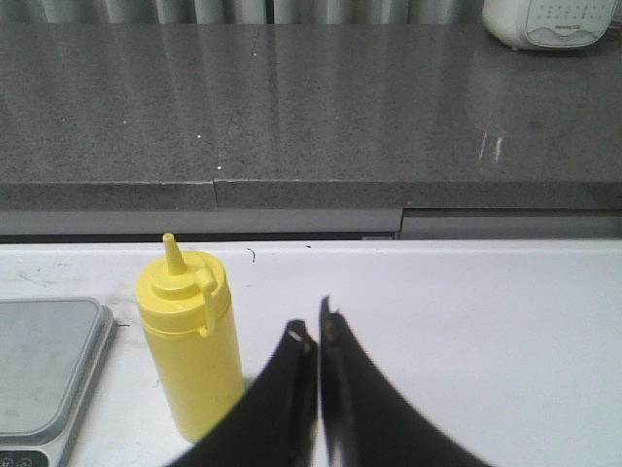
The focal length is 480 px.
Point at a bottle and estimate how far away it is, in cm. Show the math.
Pixel: (182, 289)
Edge pixels: (148, 344), (234, 326)
Span in the image = √((234 − 148)² + (344 − 326)²) = 88 px
Real span ≈ 5.8 cm
Depth = focal length × real span / span in the image = 480 × 5.8 / 88 = 31.6 cm
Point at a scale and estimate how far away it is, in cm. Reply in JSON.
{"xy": [54, 341], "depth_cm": 43.2}
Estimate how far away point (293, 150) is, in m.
0.592
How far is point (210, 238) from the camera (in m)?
0.604
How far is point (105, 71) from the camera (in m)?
0.803
